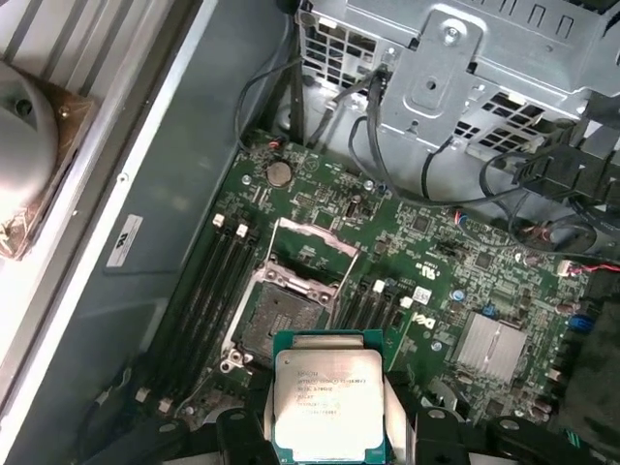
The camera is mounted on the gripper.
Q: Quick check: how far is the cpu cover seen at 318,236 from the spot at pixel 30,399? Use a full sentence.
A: Going straight from the cpu cover seen at 318,236 to the spot at pixel 30,399 covers 8.3 inches.
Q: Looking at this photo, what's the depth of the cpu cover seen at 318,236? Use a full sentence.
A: The cpu cover seen at 318,236 appears at a camera distance of 12.4 inches.
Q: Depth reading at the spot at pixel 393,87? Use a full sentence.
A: The camera is separated from the spot at pixel 393,87 by 9.4 inches.
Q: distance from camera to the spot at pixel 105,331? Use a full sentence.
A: The spot at pixel 105,331 appears at a camera distance of 9.2 inches.
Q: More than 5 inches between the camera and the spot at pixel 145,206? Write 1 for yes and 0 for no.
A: 1
